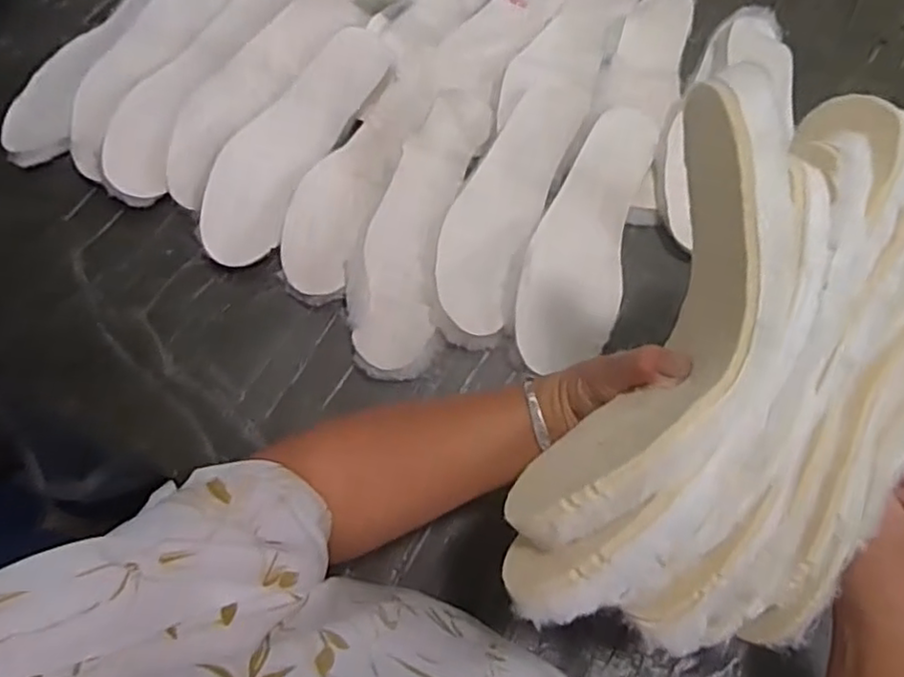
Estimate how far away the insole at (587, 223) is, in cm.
58.8
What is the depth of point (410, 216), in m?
0.590
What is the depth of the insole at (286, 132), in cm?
63.0
